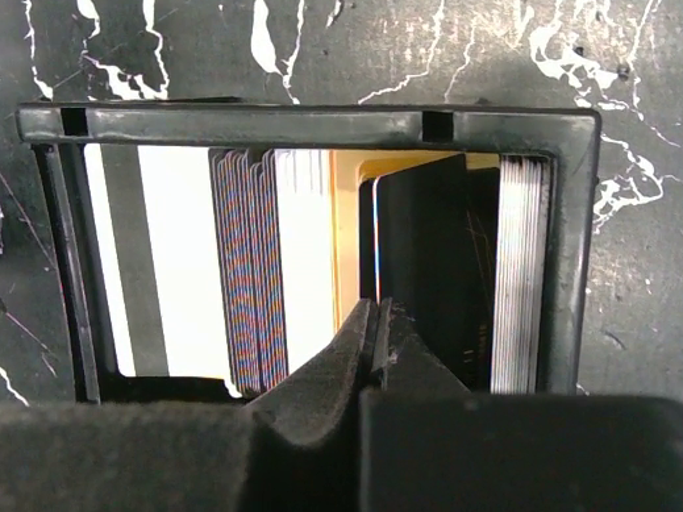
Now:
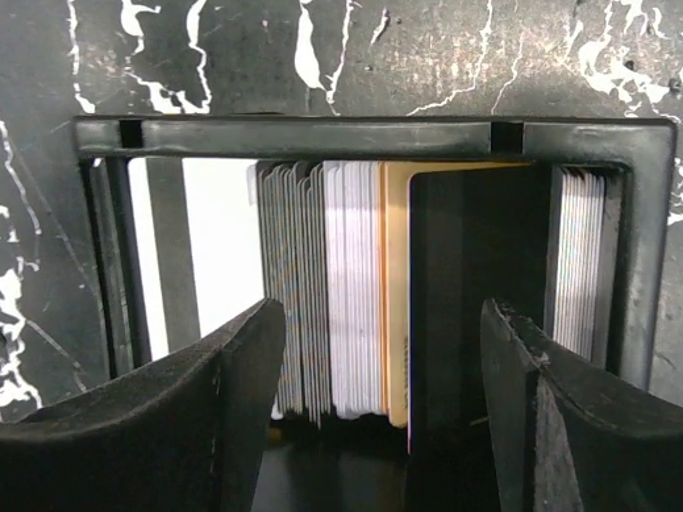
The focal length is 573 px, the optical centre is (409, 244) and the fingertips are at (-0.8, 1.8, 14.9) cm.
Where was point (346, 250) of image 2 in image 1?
[297, 235]
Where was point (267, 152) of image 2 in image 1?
[208, 140]
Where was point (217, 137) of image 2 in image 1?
[159, 125]
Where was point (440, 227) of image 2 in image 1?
[390, 212]
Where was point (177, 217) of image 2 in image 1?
[133, 202]
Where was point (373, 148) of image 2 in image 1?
[310, 136]
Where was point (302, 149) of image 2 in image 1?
[240, 137]
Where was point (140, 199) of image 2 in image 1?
[96, 184]
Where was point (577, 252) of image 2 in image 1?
[515, 236]
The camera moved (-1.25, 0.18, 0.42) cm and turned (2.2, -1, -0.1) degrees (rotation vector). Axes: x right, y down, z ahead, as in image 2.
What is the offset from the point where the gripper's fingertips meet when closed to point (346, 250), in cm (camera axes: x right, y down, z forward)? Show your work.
Match in image 1: (297, 235)
Lens distortion: small
Without the rotation = (297, 235) rotated by (-2.2, 1, 0.1) degrees = (307, 257)
Disparity in x = 307 - 346 = -39 px
Pixels from centre = 307 - 409 = -102 px
Depth = (focal length * move right - pixels from centre * move ahead) / disparity = (573 * (-1.25) - (-102) * 0.42) / (-39) = (-716.25 - (-42.84)) / (-39) = -673.41 / (-39) = 17.3 cm
Right of the camera = (x - centre x) * depth / focal length = (346 - 409) * 17.3 / 573 = -1.9 cm
Down from the camera = (y - centre y) * depth / focal length = (250 - 244) * 17.3 / 573 = 0.2 cm
Offset = (right, down, depth) - fingertips = (-1.9, 0.2, 17.3) - (-0.8, 1.8, 14.9) = (-1.1, -1.6, 2.4) cm
Between the fingers? no
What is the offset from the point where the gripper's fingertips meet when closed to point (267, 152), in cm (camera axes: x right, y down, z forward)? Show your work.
Match in image 1: (208, 140)
Lens distortion: small
Without the rotation = (208, 140) rotated by (-2.2, 1, 0.1) degrees = (221, 163)
Disparity in x = 221 - 267 = -46 px
Pixels from centre = 221 - 409 = -188 px
Depth = (focal length * move right - pixels from centre * move ahead) / disparity = (573 * (-1.25) - (-188) * 0.42) / (-46) = (-716.25 - (-78.96)) / (-46) = -637.29 / (-46) = 13.9 cm
Right of the camera = (x - centre x) * depth / focal length = (267 - 409) * 13.9 / 573 = -3.4 cm
Down from the camera = (y - centre y) * depth / focal length = (152 - 244) * 13.9 / 573 = -2.2 cm
Offset = (right, down, depth) - fingertips = (-3.4, -2.2, 13.9) - (-0.8, 1.8, 14.9) = (-2.6, -4.0, -1.0) cm
Between the fingers? no
